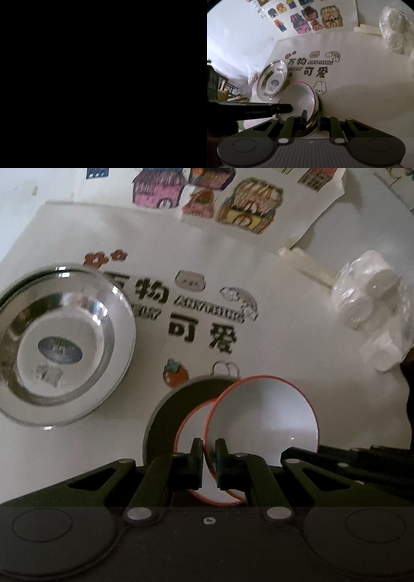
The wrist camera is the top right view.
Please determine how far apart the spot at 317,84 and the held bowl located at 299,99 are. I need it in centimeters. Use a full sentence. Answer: The distance of the spot at 317,84 from the held bowl located at 299,99 is about 10.8 cm.
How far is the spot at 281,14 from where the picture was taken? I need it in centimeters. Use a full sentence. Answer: The distance from the camera to the spot at 281,14 is 30.3 cm.
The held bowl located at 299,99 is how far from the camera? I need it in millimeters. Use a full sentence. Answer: Looking through the camera, the held bowl located at 299,99 is about 176 mm away.
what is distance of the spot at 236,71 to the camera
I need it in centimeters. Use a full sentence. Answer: In this image, the depth of the spot at 236,71 is roughly 140.3 cm.
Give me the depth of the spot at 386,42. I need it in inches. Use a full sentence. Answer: The distance between the lens and the spot at 386,42 is 7.8 in.
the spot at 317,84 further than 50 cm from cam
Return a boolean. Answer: False
